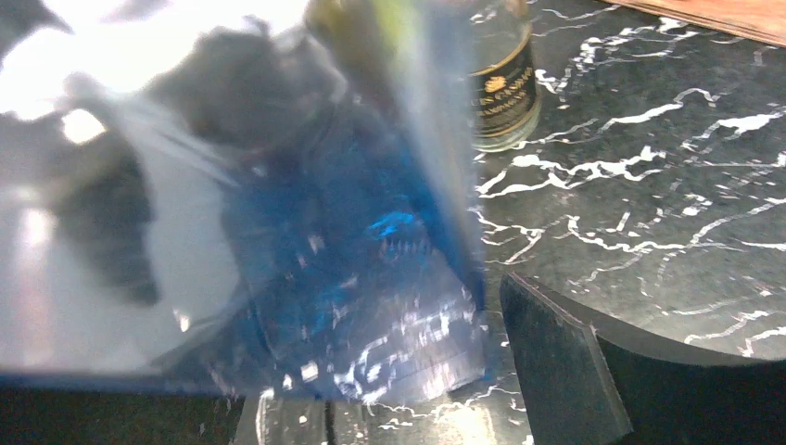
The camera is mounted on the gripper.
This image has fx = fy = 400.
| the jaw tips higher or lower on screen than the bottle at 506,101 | lower |
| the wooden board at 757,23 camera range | 31.9 centimeters |
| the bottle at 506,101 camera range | 31.5 centimeters |
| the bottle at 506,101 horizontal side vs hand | right |
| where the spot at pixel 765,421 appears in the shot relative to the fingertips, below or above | below |
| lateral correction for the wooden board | right |
